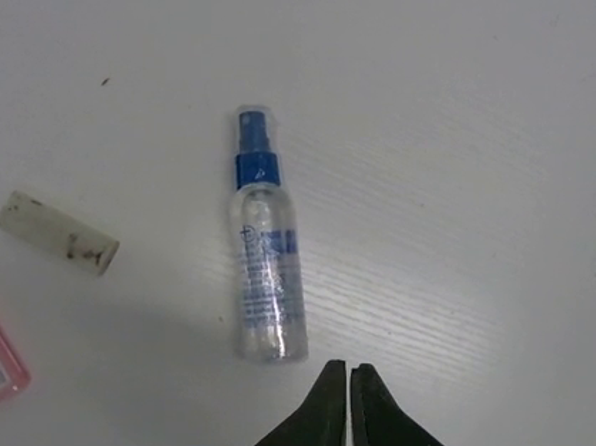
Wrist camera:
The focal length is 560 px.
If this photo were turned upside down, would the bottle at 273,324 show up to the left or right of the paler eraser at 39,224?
left
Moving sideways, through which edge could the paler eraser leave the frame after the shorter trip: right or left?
left
